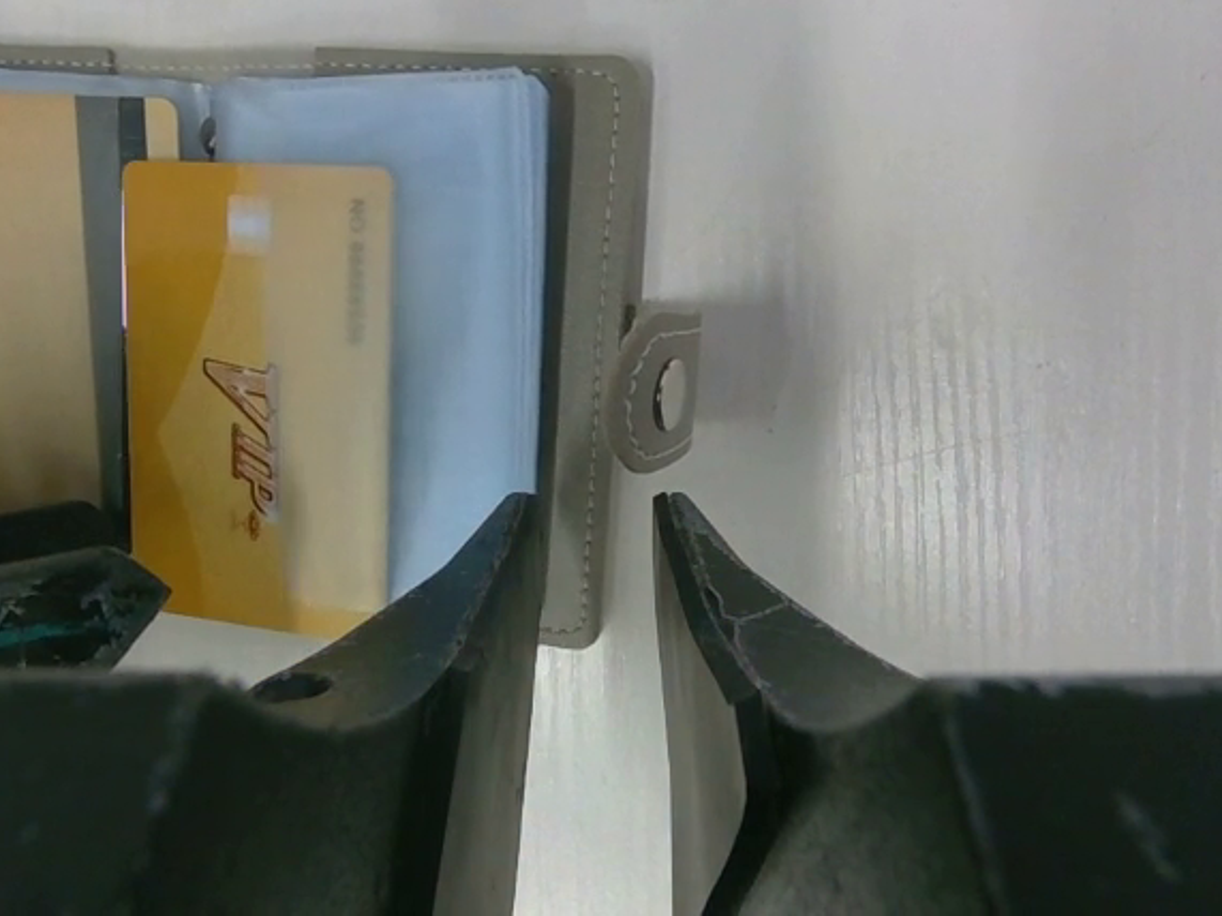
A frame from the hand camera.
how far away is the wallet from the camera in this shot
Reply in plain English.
It's 6.5 inches away.
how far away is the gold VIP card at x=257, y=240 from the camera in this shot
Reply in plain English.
It's 6.3 inches away.
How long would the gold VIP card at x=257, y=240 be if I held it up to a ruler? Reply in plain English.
My estimate is 3.2 inches.
